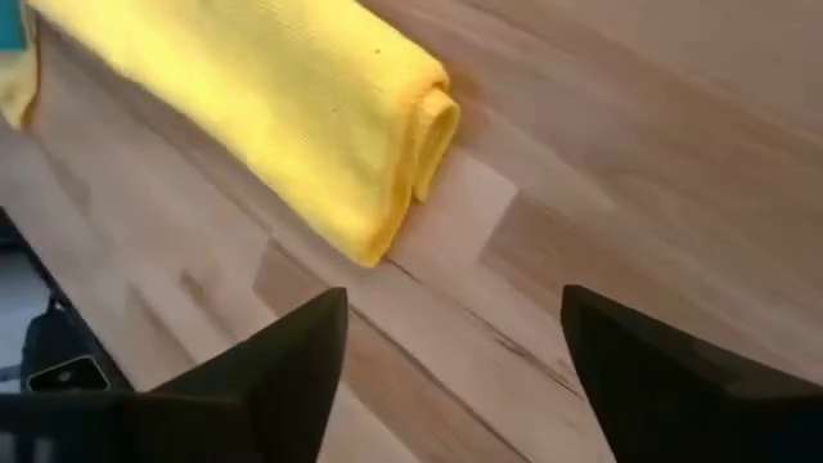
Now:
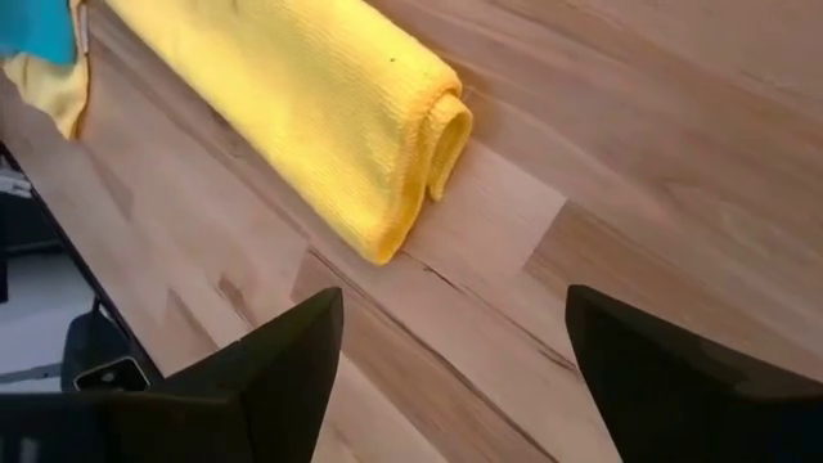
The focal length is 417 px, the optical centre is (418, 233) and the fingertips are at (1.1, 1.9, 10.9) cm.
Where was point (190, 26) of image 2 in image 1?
[148, 24]
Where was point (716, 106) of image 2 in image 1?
[658, 97]
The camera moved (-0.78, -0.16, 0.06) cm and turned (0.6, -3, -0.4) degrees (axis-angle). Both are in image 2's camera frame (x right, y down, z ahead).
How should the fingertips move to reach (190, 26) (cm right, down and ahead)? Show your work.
Same point in image 1: (148, 24)
Lens distortion: small
With the camera's turn undone = (148, 24) rotated by (-0.6, 3, 0.4) degrees = (181, 34)
Shift in x = 181 - 190 = -9 px, too small to triangulate
Estimated depth ≈ 22.5 cm
Right of the camera ≈ -12.4 cm
Down from the camera ≈ -11.3 cm
From the fingertips = (right, down, depth) - fingertips = (-12.4, -11.3, 22.5) - (1.1, 1.9, 10.9) = (-13.5, -13.2, 11.6) cm
Between the fingers? no
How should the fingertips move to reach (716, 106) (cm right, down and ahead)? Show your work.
Same point in image 1: (658, 97)
Lens distortion: small
With the camera's turn undone = (658, 97) rotated by (-0.6, 3, 0.4) degrees = (688, 99)
Shift in x = 688 - 716 = -28 px
Pixels from centre = 688 - 418 = 270 px
Depth = (focal length · move right - pixels from centre · move ahead) / shift = (417 · (-0.78) - 270 · 0.06) / (-28) = (-325.26 - 16.2) / (-28) = -341.46 / (-28) = 12.2 cm
Right of the camera = (x - centre x) · depth / focal length = (716 - 418) · 12.2 / 417 = 8.7 cm
Down from the camera = (y - centre y) · depth / focal length = (106 - 233) · 12.2 / 417 = -3.7 cm
From the fingertips = (right, down, depth) - fingertips = (8.7, -3.7, 12.2) - (1.1, 1.9, 10.9) = (7.6, -5.6, 1.3) cm
Between the fingers? no
